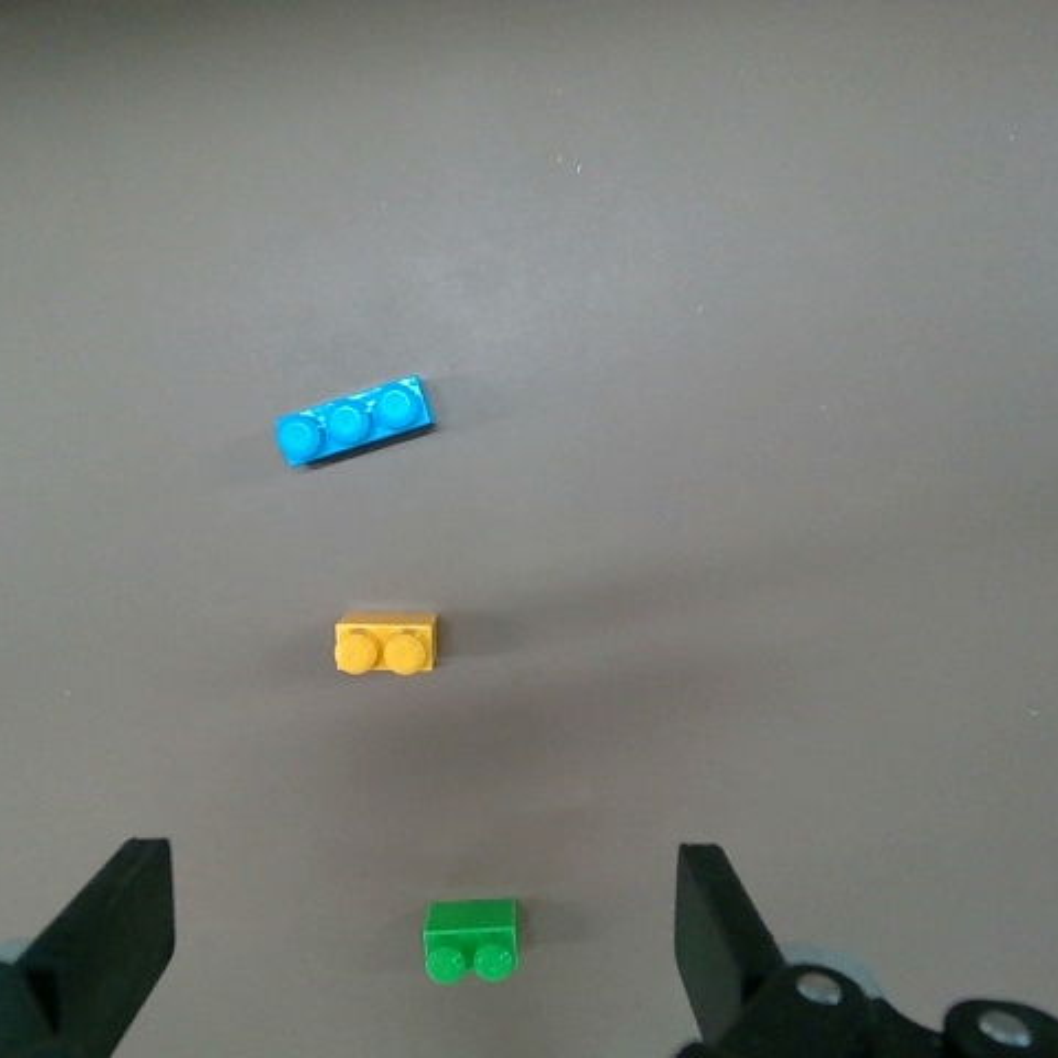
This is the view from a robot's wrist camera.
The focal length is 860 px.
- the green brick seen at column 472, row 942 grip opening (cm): 6.4
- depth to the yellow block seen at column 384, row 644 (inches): 21.6
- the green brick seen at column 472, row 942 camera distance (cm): 57.5
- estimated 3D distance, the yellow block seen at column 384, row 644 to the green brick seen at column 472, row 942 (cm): 21.4
